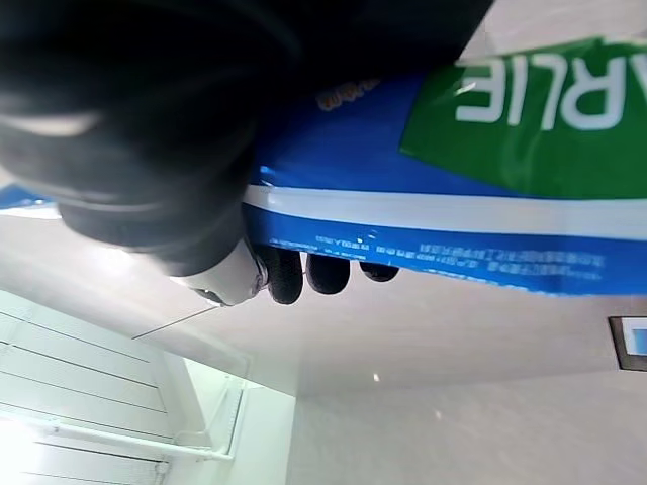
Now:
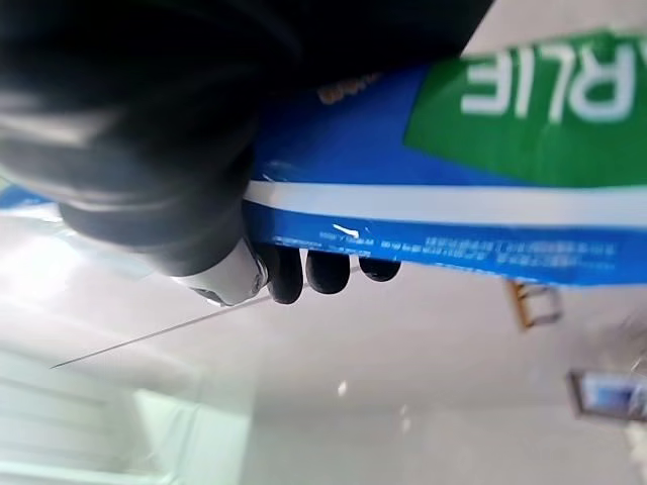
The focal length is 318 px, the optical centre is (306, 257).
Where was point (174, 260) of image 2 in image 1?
on the gripper
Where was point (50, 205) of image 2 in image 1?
on the gripper
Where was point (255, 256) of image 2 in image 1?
on the gripper
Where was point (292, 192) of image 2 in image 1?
moved
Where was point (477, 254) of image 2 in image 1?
on the gripper
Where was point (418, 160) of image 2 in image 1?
moved
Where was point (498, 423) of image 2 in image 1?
[540, 387]
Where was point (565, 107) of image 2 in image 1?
moved
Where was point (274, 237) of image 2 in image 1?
on the gripper
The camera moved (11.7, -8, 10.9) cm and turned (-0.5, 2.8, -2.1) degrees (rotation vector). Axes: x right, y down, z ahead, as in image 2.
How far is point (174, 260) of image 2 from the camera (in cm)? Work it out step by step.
Same point in image 1: it moves with the camera, so can't triangulate
Depth by eye ≈ 8.4 cm
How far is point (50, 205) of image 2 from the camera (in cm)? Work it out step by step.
Same point in image 1: it moves with the camera, so can't triangulate
Depth by eye ≈ 8.7 cm
